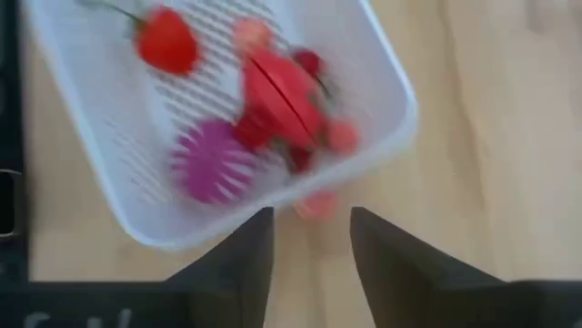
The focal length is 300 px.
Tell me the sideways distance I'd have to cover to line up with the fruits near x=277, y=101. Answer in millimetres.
17 millimetres to the left

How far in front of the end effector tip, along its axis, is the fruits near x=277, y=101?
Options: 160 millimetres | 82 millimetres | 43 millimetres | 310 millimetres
82 millimetres

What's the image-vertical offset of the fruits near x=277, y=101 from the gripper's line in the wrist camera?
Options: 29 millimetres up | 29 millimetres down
29 millimetres up

